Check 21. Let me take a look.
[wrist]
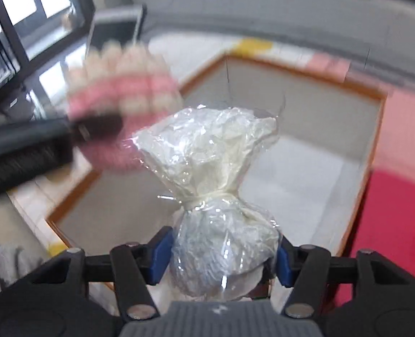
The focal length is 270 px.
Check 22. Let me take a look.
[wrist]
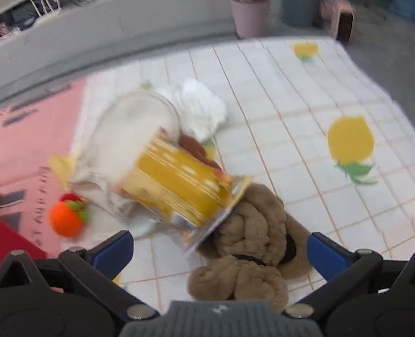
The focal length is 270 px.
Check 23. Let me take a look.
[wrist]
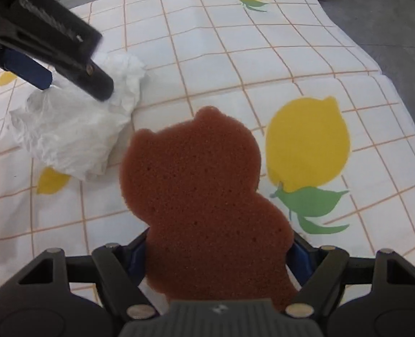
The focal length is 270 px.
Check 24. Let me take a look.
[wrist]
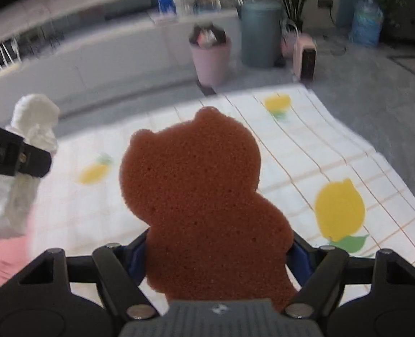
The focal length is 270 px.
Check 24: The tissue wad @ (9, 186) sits 13 centimetres from the camera.
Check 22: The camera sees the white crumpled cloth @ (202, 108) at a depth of 38 centimetres.
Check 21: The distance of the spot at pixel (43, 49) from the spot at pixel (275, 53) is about 243 centimetres.
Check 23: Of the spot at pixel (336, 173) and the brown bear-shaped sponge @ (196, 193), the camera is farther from the spot at pixel (336, 173).
